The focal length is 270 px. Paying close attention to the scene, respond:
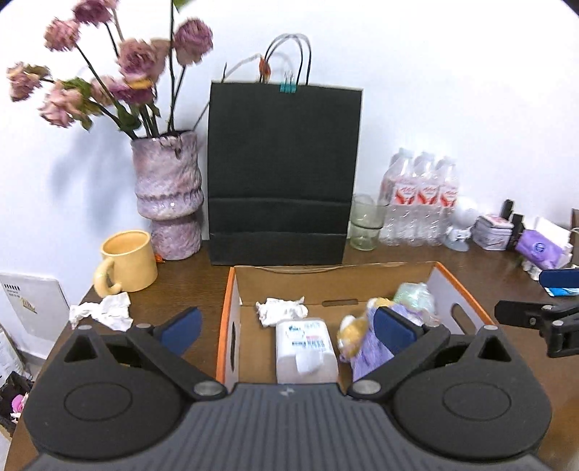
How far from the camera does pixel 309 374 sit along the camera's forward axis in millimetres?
257

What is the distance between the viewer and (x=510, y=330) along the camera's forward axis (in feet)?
1.099

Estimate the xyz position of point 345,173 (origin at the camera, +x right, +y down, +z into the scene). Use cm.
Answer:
(9.7, -11.8, 44.6)

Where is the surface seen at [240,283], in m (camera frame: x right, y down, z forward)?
(-0.069, 0.059, 0.380)

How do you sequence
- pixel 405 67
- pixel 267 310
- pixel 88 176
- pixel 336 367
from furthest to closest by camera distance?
pixel 88 176 > pixel 405 67 > pixel 267 310 > pixel 336 367

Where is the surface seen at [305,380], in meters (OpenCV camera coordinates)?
(0.018, 0.142, 0.254)

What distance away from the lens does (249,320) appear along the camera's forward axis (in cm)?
37.2

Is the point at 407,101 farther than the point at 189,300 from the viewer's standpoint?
Yes

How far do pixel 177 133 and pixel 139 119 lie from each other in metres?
0.087

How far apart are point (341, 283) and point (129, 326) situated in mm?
320

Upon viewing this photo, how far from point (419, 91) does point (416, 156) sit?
157mm

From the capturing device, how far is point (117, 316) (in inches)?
13.03

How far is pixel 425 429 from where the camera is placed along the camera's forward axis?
0.041m

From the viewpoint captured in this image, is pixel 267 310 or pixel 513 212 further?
pixel 513 212

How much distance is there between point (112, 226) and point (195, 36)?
49.3 centimetres

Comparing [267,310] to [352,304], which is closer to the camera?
[267,310]

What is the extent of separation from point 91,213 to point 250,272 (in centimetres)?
49.2

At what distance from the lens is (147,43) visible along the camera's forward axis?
24.1 cm

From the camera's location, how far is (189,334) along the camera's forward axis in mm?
121

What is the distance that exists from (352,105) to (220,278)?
0.371 m

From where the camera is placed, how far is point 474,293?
0.438 m

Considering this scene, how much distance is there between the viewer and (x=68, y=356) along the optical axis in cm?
6.2

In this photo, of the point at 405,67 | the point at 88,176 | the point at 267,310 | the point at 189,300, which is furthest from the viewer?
the point at 88,176
